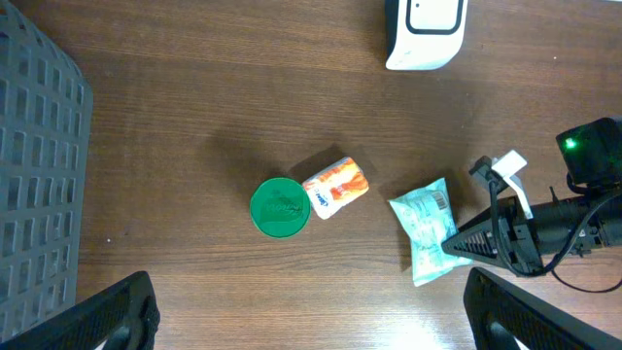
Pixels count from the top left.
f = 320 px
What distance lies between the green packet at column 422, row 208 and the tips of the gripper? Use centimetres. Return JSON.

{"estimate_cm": 35.2}

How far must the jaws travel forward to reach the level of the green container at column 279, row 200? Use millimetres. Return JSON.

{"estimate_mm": 222}

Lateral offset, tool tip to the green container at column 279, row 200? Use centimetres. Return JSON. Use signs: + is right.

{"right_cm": -3.5}

